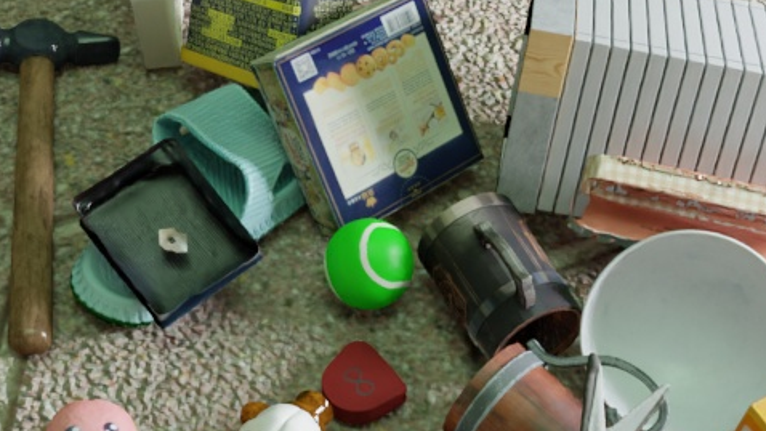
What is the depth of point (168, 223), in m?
1.012
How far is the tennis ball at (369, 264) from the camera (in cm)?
105.4
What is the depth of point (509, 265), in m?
0.988
